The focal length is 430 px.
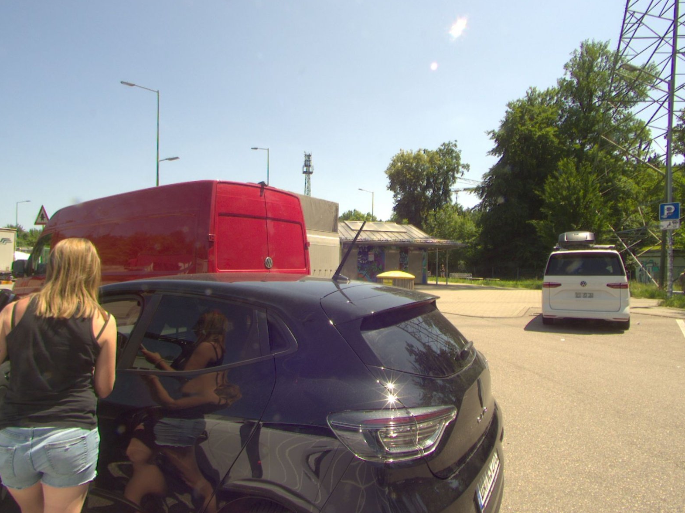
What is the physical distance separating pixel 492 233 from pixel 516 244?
3682 mm

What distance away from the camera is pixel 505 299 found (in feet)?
61.5

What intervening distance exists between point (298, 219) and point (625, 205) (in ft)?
184

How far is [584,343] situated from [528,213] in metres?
43.9

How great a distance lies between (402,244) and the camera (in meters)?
28.1

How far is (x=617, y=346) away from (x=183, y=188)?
8.00 metres

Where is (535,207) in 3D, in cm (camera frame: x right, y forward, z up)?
(2337, 5222, 577)

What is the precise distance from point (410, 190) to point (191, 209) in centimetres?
5998

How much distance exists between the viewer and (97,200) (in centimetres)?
661

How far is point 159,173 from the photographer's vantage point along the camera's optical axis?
89.3 ft

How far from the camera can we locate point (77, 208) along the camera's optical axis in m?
7.02

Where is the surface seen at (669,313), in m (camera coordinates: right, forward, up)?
(10.26, 13.45, -1.73)

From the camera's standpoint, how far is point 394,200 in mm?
64511

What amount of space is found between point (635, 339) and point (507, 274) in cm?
4770

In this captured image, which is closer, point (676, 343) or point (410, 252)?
point (676, 343)

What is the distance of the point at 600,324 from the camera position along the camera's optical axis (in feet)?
37.1

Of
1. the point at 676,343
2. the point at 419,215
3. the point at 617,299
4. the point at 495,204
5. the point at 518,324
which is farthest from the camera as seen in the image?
the point at 419,215

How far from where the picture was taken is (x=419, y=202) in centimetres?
6535

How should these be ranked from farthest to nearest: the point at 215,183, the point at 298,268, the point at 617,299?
the point at 617,299 → the point at 298,268 → the point at 215,183

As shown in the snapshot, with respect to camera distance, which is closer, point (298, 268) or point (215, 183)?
point (215, 183)

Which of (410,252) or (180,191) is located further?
(410,252)

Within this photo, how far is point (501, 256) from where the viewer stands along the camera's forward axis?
5423 cm

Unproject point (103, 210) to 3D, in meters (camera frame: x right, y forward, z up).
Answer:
(-3.59, 6.41, 0.65)
